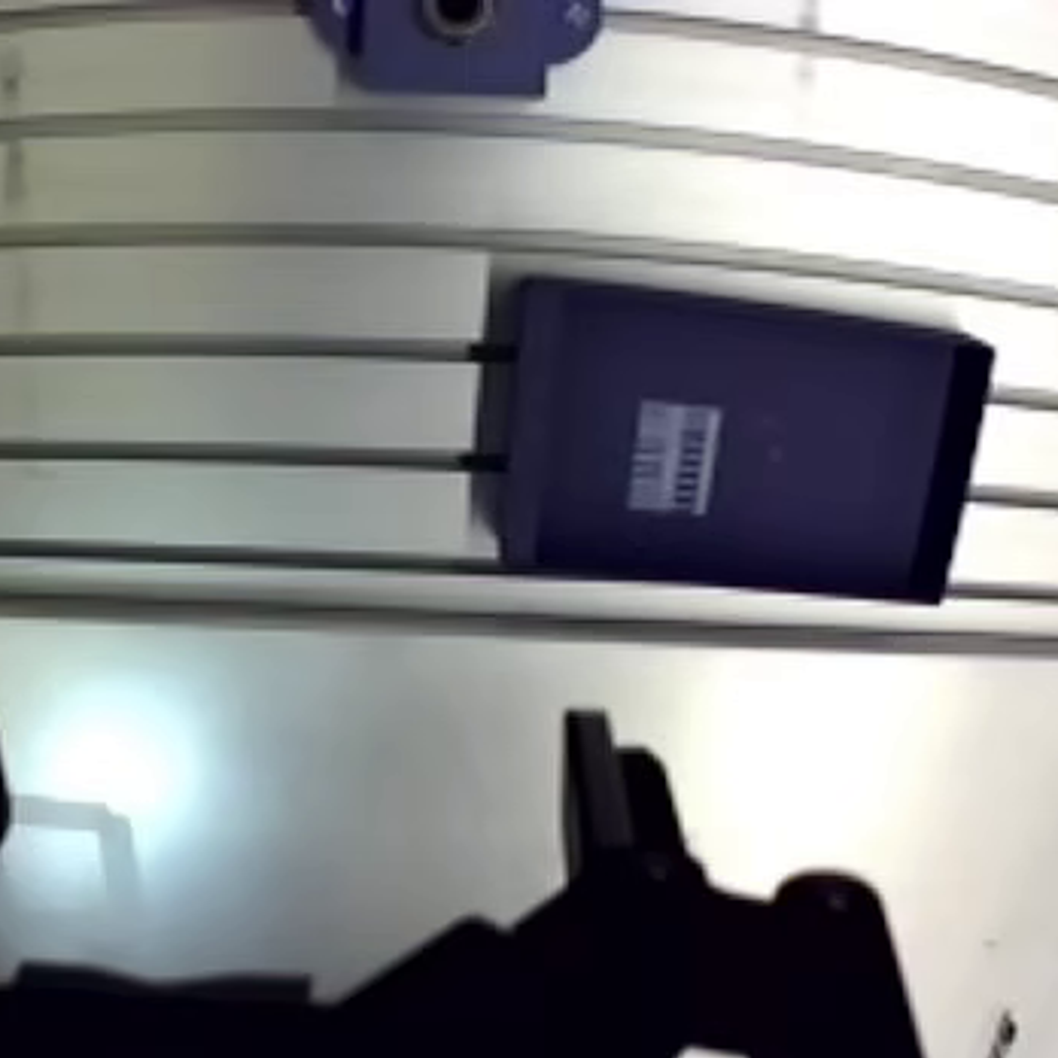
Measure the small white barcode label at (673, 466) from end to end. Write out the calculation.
Actual size ≈ 4.8 cm
Opposite edges: (669, 512), (680, 406)
Size in pixels = sqrt((680 - 669)^2 + (512 - 406)^2) = 107 px
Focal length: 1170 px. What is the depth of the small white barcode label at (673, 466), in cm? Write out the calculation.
Distance = focal length * actual size / size in pixels = 1170 * 4.8 / 107 = 52.5 cm
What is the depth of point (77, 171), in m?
0.465
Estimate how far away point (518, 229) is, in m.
0.484
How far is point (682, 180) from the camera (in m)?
0.471
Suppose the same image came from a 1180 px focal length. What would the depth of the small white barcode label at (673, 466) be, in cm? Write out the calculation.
Distance = focal length * actual size / size in pixels = 1180 * 4.8 / 107 = 52.9 cm
